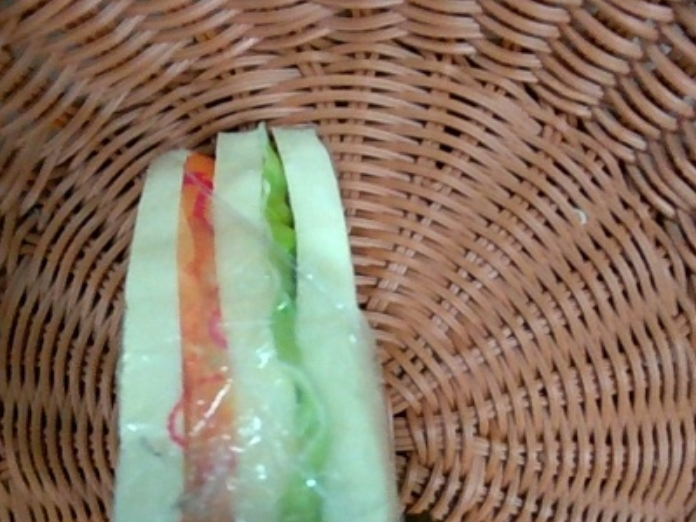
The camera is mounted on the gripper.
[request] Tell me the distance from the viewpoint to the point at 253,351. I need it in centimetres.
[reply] 13.7 centimetres
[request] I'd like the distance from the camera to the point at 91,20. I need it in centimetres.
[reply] 16.6 centimetres
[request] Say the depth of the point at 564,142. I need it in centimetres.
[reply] 19.2 centimetres
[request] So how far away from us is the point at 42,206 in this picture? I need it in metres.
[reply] 0.194 metres
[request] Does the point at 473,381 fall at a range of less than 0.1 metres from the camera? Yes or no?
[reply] no
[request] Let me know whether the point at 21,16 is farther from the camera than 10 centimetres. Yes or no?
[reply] yes
